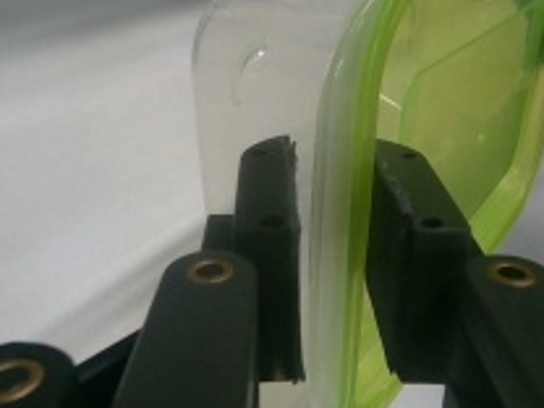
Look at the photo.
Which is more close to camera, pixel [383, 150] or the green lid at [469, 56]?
I'd say pixel [383, 150].
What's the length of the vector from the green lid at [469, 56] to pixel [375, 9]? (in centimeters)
Approximately 10.2 centimeters.
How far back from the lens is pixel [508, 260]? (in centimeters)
Maybe 7.9 centimeters.
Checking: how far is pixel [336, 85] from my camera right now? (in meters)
That's 0.094 meters.
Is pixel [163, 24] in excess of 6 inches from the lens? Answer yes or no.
Yes.
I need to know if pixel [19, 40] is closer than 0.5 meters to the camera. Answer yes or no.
Yes.
